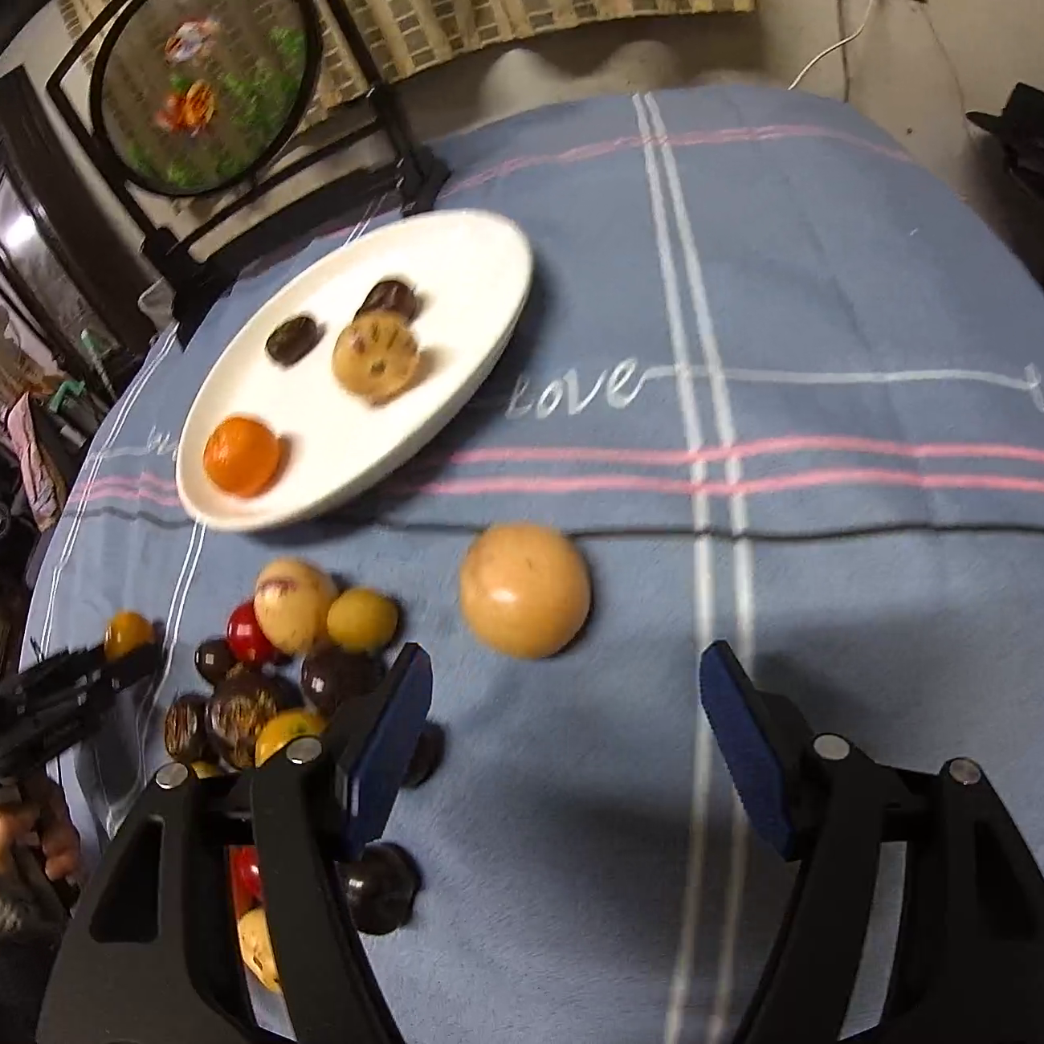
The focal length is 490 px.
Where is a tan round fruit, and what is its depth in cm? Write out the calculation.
Location: (524, 577)
Edges: (525, 523), (525, 658)
Size in pixels = 658 - 523 = 135 px
Real size: about 4.4 cm
Distance from the camera = focal length * real size / size in pixels = 490 * 4.4 / 135 = 16.0 cm
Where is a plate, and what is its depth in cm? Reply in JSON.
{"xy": [466, 263], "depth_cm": 27.7}
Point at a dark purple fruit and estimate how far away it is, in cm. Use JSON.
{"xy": [332, 675], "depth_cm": 16.0}
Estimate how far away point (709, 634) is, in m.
0.151
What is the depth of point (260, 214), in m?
0.911
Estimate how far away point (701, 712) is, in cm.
14.2
